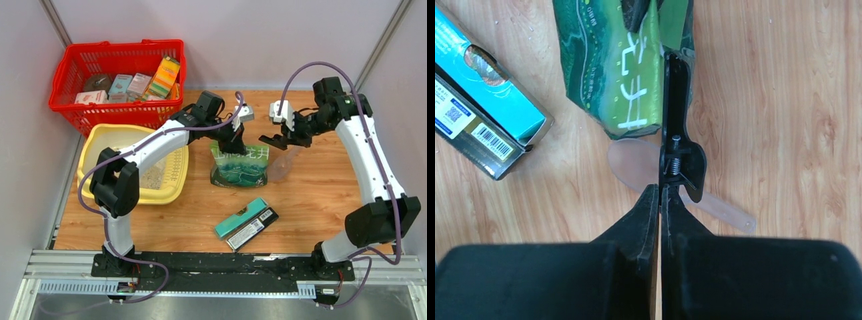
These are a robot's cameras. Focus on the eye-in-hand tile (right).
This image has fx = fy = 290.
<question>How far does the camera sit from the green bag at (613,66)? I need it in millimetres.</question>
<answer>218 mm</answer>
<question>Say the depth of the black box at (459,100). I need it in millimetres.</question>
<answer>309 mm</answer>
<question>Which is the closer of the two, the black spring clip at (677,113) or the translucent scoop at (636,166)?</question>
<answer>The black spring clip</answer>
<question>Report the depth value at pixel (661,191). I need it in millimetres.</question>
<answer>133 mm</answer>
<question>Is pixel (448,304) located more distant from the camera compared to pixel (697,91)? Yes or no?</question>
<answer>No</answer>
<question>how far away is pixel (682,61) from the camera in this shot
I need it in millimetres.</question>
<answer>129 mm</answer>
<question>For my depth test, please say which of pixel (753,98) and pixel (491,118) is the farther object.</question>
<answer>Pixel (753,98)</answer>
<question>Where along the depth axis is pixel (478,76), counting from the camera? I need it in millimetres.</question>
<answer>301 mm</answer>
